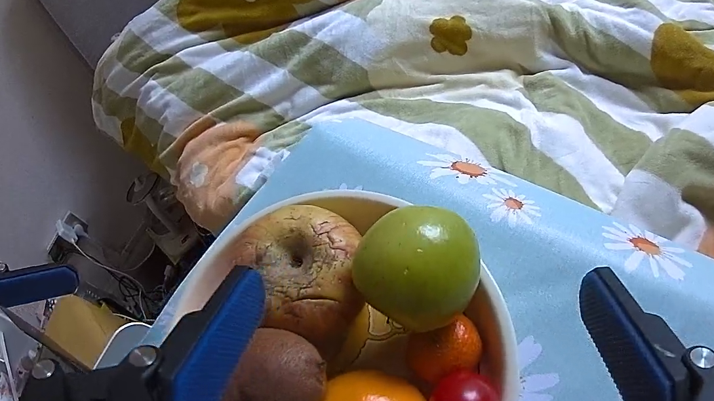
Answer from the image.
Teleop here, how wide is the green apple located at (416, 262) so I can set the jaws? 0.051 m.
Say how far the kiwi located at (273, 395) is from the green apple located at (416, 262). 0.077 m.
